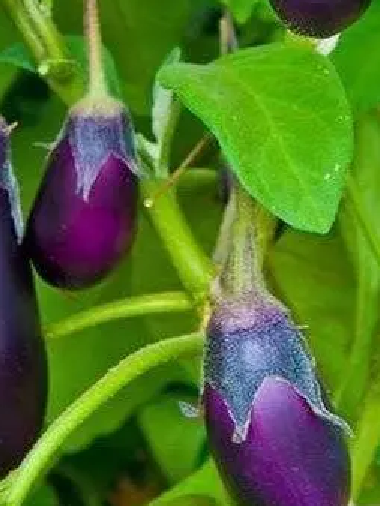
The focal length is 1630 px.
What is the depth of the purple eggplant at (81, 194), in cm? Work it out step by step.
Edge pixels: (122, 103), (59, 289)
True span ~ 4.6 cm
Span in the image = sqrt((122 - 59)**2 + (289 - 103)**2) = 196 px
Distance from the camera = focal length * true span / span in the image = 1630 * 4.6 / 196 = 38.3 cm
